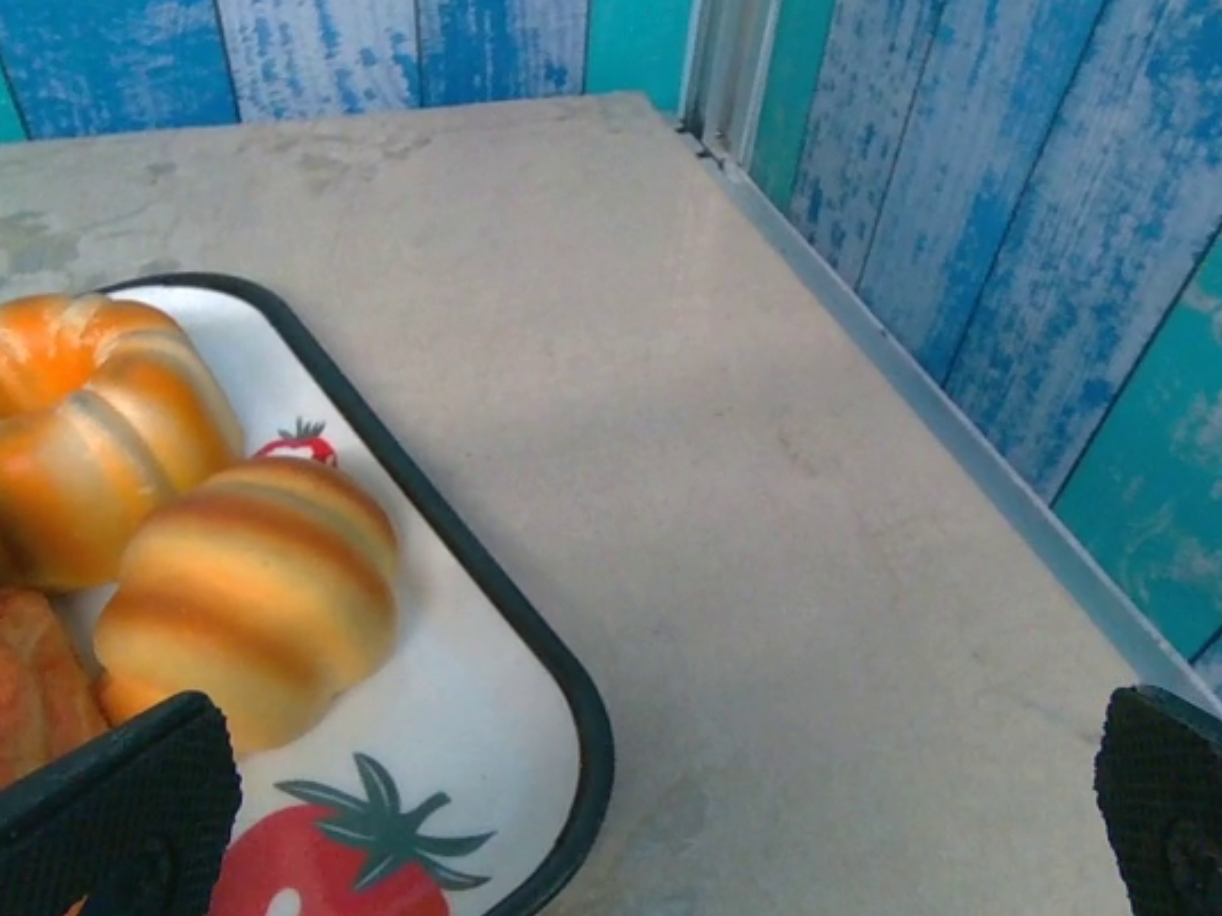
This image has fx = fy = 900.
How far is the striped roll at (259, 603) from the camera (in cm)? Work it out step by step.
True size ≈ 6.7 cm
Edge pixels: (121, 562), (393, 643)
Apparent size = √((393 - 121)² + (643 - 562)²) = 284 px
Depth = focal length × true size / apparent size = 900 × 6.7 / 284 = 21.2 cm
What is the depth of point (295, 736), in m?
0.221
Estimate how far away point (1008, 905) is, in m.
0.223
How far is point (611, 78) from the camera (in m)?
0.528
